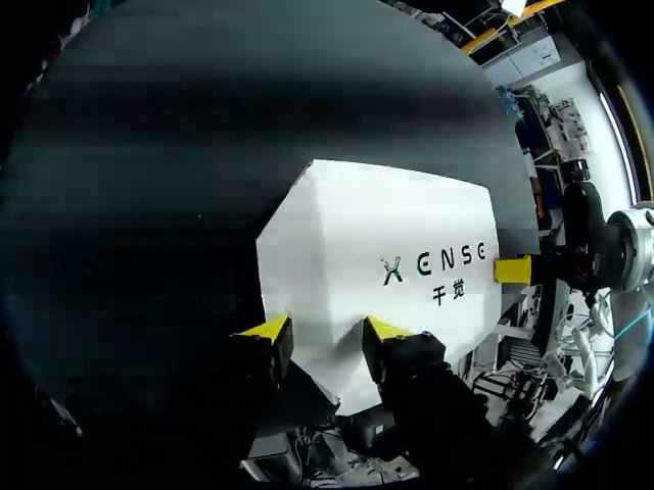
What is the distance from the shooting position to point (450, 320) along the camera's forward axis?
142 millimetres

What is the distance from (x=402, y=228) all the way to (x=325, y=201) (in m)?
0.052

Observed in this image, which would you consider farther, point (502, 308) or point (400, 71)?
point (502, 308)

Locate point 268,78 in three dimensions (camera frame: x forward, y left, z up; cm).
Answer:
(14.2, 5.2, 13.9)

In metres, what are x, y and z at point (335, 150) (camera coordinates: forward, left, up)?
(0.159, -0.006, 0.070)

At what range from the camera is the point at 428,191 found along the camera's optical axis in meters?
0.143

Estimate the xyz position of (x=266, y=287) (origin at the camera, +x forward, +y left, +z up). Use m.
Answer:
(0.111, 0.033, -0.026)

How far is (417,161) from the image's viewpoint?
19.2cm

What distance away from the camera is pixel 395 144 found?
183mm

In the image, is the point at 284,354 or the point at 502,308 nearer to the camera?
the point at 284,354

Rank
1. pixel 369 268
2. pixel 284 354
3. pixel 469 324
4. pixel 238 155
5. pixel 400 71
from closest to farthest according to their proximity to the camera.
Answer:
pixel 284 354
pixel 369 268
pixel 238 155
pixel 469 324
pixel 400 71

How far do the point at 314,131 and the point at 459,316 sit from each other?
0.191 metres

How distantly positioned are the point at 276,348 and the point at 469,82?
1.881 ft

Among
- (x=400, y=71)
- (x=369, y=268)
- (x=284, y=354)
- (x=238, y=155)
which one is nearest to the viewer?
(x=284, y=354)

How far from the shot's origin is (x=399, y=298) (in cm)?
11.7

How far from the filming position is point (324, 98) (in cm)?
16.0

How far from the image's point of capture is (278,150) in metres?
0.142

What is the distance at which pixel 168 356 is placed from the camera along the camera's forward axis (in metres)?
0.100

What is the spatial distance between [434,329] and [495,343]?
168.3 cm

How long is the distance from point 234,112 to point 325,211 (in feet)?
0.355

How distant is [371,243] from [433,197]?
0.224 ft

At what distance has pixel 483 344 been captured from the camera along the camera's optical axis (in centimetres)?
121.8
